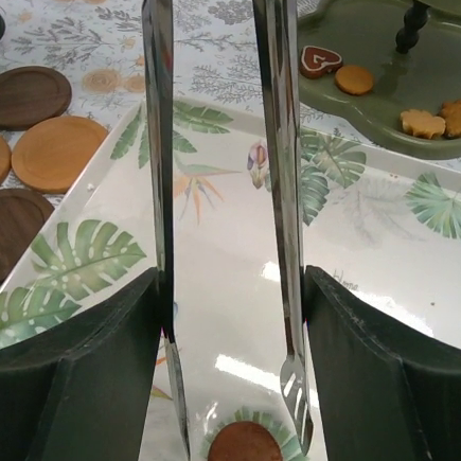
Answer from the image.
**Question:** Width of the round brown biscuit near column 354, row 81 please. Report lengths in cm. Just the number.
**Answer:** 4.1

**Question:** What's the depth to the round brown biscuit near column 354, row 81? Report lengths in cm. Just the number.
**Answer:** 44.0

